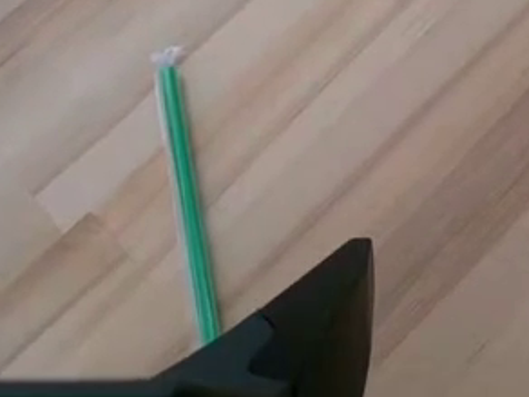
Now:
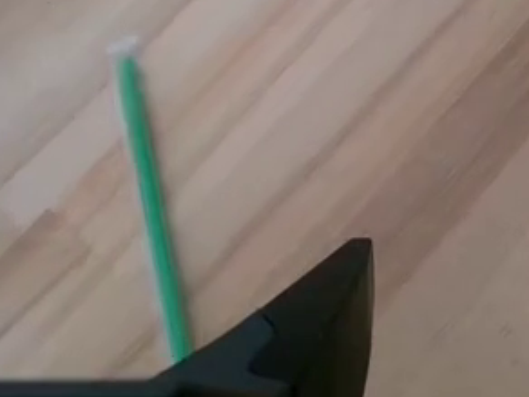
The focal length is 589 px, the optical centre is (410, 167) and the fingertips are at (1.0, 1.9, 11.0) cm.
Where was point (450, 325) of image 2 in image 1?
[481, 349]
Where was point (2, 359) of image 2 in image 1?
[37, 361]
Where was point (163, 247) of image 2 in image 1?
[201, 256]
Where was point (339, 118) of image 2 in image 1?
[381, 134]
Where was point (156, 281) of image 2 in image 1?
[193, 289]
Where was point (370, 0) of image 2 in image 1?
[414, 20]
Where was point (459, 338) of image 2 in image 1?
[489, 362]
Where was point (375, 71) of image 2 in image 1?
[418, 89]
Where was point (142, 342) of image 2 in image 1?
[177, 349]
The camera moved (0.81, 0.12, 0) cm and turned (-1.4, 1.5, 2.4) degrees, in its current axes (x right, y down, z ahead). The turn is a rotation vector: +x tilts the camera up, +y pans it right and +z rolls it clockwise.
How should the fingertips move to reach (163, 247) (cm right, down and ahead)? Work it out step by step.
Match in image 1: (201, 256)
Lens distortion: small
Corrected for the turn = (201, 256) rotated by (1.4, -1.5, -2.4) degrees = (188, 251)
Disparity in x = 188 - 163 = 25 px
Pixels from centre = 188 - 410 = -222 px
Depth = (focal length * move right - pixels from centre * move ahead) / disparity = (589 * 0.81 - (-222) * 0) / 25 = (477.09 - 0) / 25 = 477.09 / 25 = 19.1 cm
Right of the camera = (x - centre x) * depth / focal length = (163 - 410) * 19.1 / 589 = -8.0 cm
Down from the camera = (y - centre y) * depth / focal length = (247 - 167) * 19.1 / 589 = 2.6 cm
Offset = (right, down, depth) - fingertips = (-8.0, 2.6, 19.1) - (1.0, 1.9, 11.0) = (-9.0, 0.7, 8.1) cm
Is that point where the fingertips would close? no
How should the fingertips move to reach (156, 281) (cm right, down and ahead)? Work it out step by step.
Match in image 1: (193, 289)
Lens distortion: small
Corrected for the turn = (193, 289) rotated by (1.4, -1.5, -2.4) degrees = (181, 285)
Disparity in x = 181 - 156 = 25 px
Pixels from centre = 181 - 410 = -229 px
Depth = (focal length * move right - pixels from centre * move ahead) / disparity = (589 * 0.81 - (-229) * 0) / 25 = (477.09 - 0) / 25 = 477.09 / 25 = 19.1 cm
Right of the camera = (x - centre x) * depth / focal length = (156 - 410) * 19.1 / 589 = -8.2 cm
Down from the camera = (y - centre y) * depth / focal length = (281 - 167) * 19.1 / 589 = 3.7 cm
Offset = (right, down, depth) - fingertips = (-8.2, 3.7, 19.1) - (1.0, 1.9, 11.0) = (-9.2, 1.8, 8.1) cm
Is that point where the fingertips would close? no
